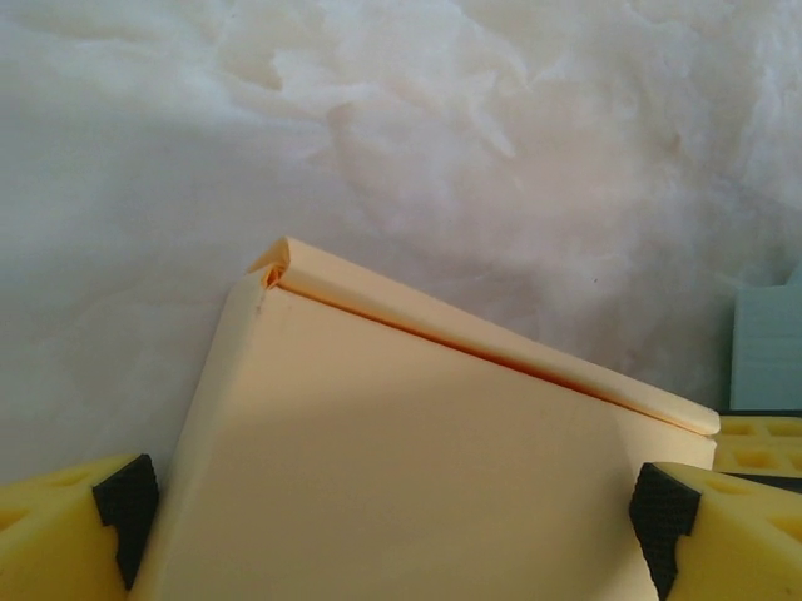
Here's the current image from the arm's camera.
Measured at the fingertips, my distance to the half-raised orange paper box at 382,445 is 1.0 in.
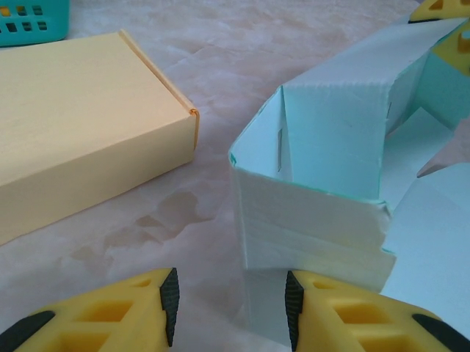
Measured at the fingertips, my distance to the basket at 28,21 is 10.2 in.
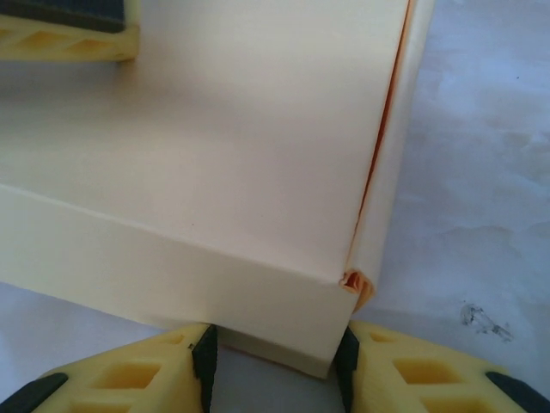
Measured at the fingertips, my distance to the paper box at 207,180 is 1.9 in.
